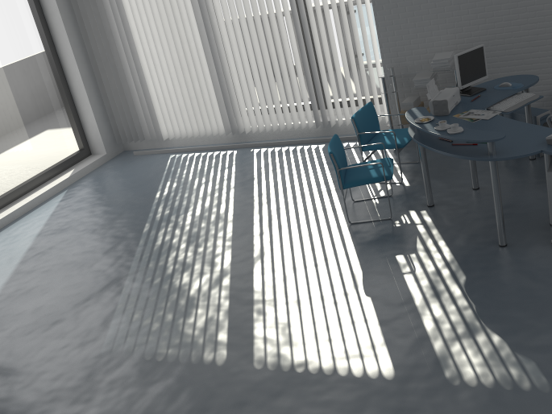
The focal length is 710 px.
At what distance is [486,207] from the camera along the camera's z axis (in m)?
6.11

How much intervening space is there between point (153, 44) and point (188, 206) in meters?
2.73

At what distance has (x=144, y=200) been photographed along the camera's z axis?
8270mm

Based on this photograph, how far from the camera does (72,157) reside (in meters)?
9.88

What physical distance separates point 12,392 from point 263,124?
5.02 meters

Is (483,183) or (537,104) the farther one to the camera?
(537,104)

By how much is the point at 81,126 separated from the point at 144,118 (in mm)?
901

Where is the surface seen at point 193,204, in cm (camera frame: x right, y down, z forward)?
(-89, -2, 777)

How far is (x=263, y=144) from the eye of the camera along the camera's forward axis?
359 inches

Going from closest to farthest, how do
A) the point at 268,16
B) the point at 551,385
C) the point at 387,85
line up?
the point at 551,385 → the point at 387,85 → the point at 268,16

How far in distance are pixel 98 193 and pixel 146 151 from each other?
1.32m

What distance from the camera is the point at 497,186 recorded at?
206 inches

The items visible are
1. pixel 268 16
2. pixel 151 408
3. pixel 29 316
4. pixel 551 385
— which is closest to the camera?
pixel 551 385

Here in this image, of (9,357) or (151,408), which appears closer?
(151,408)

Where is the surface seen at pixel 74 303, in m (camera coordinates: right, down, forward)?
(-1.73, 0.83, 6.23)

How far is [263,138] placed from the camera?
937cm

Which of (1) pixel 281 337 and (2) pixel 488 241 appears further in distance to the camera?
(2) pixel 488 241

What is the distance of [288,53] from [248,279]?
3.64 meters

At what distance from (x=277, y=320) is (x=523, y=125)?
8.07 ft

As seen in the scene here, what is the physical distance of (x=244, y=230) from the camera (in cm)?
683

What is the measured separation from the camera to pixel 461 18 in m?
7.44

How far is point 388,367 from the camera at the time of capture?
4.40m

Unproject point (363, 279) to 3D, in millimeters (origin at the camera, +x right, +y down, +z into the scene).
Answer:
(673, 558, 5457)
